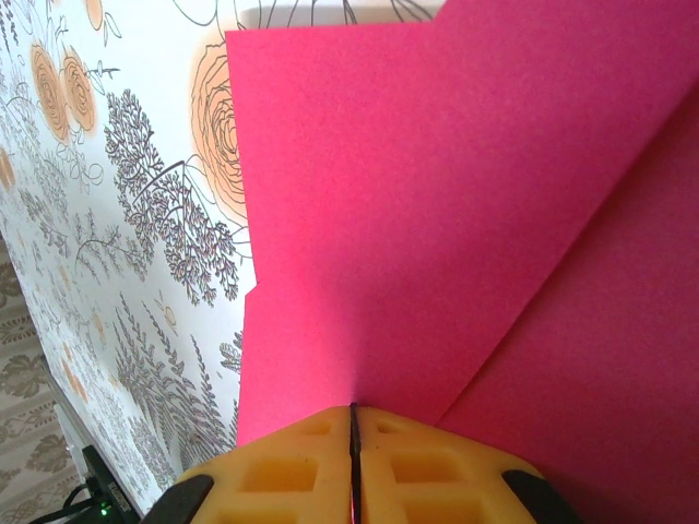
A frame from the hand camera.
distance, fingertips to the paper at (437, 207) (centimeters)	5.4
